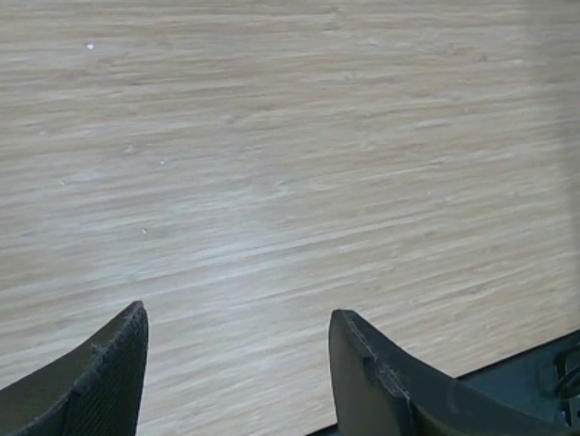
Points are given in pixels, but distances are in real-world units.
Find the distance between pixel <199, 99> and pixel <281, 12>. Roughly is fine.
~9 cm

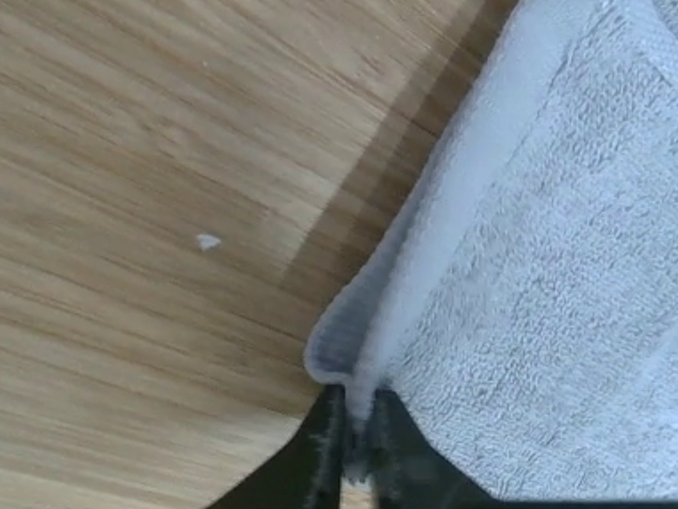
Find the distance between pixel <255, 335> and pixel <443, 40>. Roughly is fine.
~7 cm

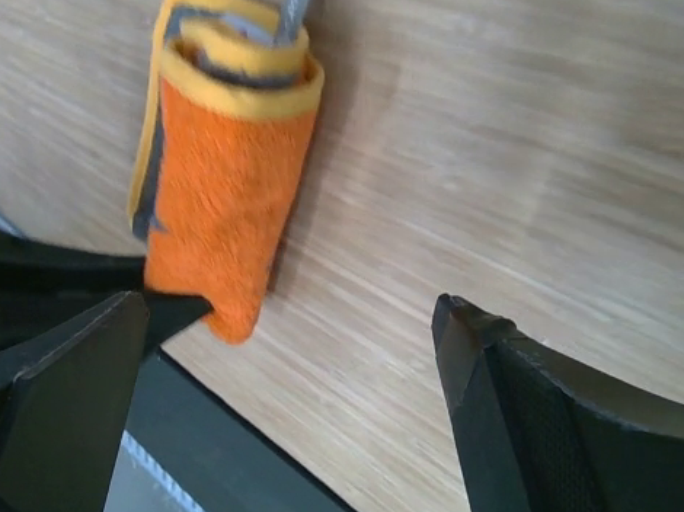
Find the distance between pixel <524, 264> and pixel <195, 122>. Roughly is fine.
~12 cm

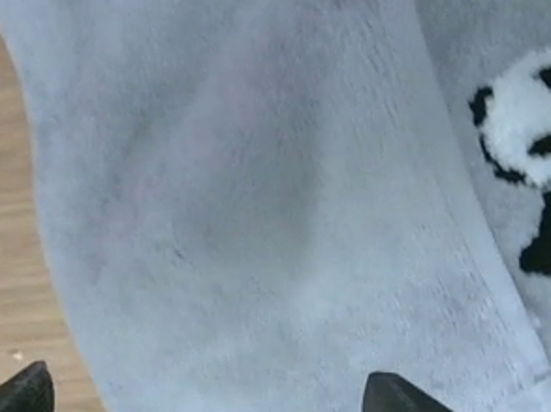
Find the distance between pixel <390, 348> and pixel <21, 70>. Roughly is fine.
~14 cm

